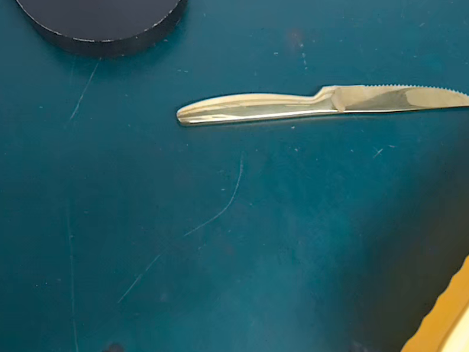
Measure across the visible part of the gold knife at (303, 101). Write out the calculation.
Real span ≈ 20.3 cm
Endpoints: (178, 110), (460, 92)
Span in the image = √((460 - 178)² + (110 - 92)²) = 283 px
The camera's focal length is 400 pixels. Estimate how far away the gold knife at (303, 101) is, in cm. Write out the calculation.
Distance from the camera = focal length · real span / span in the image = 400 · 20.3 / 283 = 28.7 cm
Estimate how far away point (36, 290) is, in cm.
21.4
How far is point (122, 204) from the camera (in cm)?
23.5
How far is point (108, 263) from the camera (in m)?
0.223
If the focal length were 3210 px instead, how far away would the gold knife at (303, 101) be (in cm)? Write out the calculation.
Distance from the camera = focal length · real span / span in the image = 3210 · 20.3 / 283 = 230.3 cm
